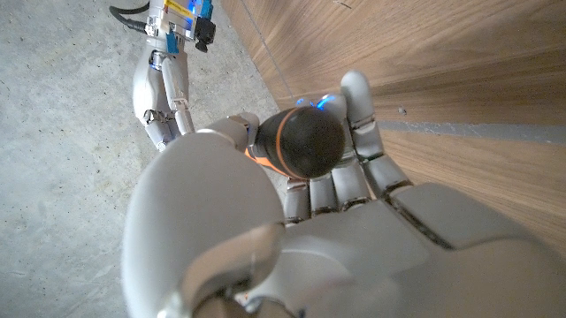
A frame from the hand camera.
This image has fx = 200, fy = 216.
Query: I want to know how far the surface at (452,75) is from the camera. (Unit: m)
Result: 0.225 meters
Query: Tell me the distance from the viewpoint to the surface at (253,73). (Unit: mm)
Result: 839 millimeters
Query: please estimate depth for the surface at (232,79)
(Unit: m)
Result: 0.822 meters
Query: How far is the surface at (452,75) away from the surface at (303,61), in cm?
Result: 32.0 centimeters
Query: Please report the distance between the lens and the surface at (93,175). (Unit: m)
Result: 0.752 meters
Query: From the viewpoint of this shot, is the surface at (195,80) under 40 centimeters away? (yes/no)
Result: no
